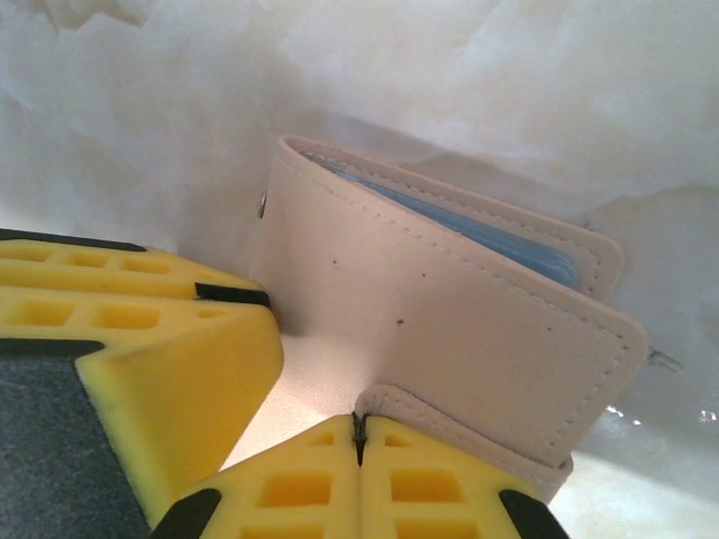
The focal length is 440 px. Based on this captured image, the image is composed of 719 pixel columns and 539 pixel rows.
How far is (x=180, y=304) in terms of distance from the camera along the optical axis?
0.082m

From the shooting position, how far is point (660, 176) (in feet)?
0.246

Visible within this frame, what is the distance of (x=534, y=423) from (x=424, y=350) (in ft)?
0.078

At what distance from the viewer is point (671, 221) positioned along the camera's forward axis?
3.00 inches

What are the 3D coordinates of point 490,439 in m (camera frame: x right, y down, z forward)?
(0.025, 0.032, 0.084)

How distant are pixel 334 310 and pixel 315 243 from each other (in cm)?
1.5

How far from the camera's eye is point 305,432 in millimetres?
82

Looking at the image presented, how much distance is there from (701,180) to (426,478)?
0.220 feet

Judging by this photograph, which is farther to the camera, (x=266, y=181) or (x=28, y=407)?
(x=266, y=181)

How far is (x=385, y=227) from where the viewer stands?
0.272 ft

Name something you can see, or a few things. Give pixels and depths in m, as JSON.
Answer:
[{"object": "bluish credit card", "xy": [471, 230], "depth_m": 0.083}, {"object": "card holder", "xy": [449, 316], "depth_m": 0.082}]

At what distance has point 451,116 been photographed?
87 millimetres

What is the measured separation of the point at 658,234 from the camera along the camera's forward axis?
0.254 ft

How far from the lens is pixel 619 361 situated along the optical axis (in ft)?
0.238

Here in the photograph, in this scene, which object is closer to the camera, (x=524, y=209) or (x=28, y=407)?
(x=28, y=407)

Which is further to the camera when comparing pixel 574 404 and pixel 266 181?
pixel 266 181

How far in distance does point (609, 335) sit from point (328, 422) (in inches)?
2.07

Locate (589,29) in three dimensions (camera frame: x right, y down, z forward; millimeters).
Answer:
(39, -41, 74)
